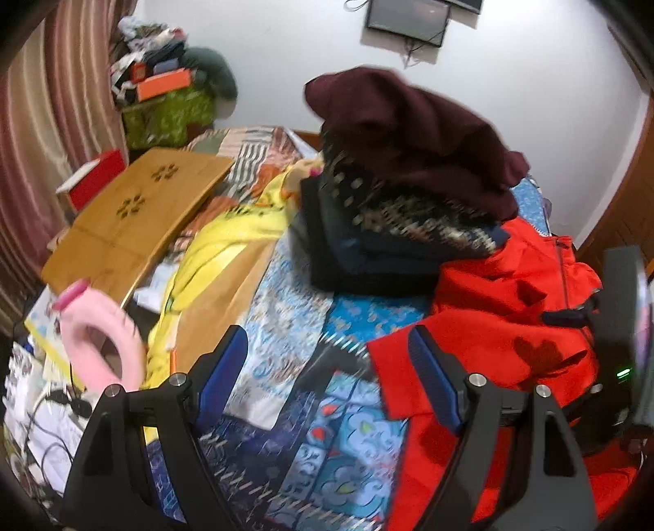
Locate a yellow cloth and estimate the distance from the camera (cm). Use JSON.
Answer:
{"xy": [229, 241], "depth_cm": 30.8}

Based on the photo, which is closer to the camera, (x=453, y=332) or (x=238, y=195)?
(x=453, y=332)

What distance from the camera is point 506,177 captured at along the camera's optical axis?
207 millimetres

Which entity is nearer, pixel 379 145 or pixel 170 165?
pixel 379 145

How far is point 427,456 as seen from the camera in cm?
18.3

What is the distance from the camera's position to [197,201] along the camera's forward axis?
1.620 ft

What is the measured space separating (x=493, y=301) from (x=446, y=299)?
6.9cm

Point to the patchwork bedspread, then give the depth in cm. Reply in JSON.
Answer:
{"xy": [286, 311], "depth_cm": 30.0}

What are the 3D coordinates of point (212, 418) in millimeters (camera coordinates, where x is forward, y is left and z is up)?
(67, 38, -52)

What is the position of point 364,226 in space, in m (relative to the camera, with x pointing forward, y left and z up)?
(0.252, -0.039, 0.038)

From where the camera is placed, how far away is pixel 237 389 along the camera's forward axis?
22.2 cm

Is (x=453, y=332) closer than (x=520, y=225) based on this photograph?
Yes

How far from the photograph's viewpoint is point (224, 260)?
0.29 m

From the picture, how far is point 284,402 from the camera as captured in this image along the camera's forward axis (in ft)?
0.78

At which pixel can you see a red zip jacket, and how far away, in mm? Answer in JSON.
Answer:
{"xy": [511, 311], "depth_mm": 269}

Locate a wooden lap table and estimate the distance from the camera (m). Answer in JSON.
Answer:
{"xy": [135, 213], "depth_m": 0.437}

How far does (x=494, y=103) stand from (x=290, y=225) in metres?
1.40

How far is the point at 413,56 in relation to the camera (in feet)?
2.87

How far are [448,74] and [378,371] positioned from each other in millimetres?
1390

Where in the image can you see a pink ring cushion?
[102,327]

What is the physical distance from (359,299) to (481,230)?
184 millimetres

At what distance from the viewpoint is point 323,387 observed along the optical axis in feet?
0.84
